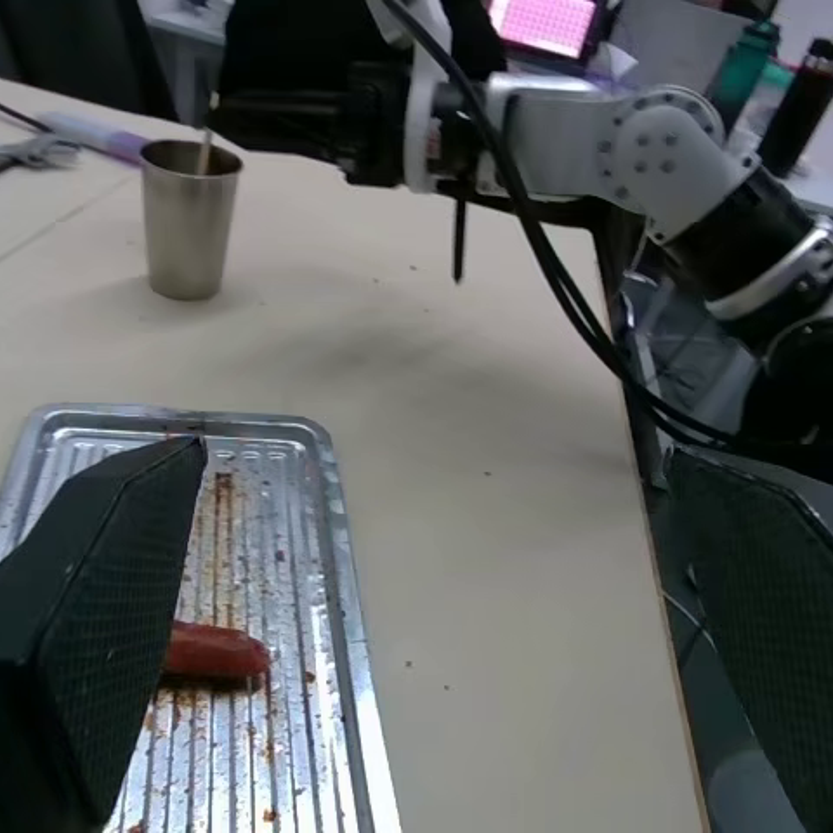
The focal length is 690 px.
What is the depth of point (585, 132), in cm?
31.7
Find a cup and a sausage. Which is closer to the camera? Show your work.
Cup: at (186, 207), depth ≈ 38.9 cm
Sausage: at (205, 651), depth ≈ 22.6 cm
Compare the depths: 22.6 < 38.9
Closer to the camera: sausage
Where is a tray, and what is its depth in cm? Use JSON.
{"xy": [282, 755], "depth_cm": 21.5}
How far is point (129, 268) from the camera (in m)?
0.44
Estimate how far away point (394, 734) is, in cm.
23.4
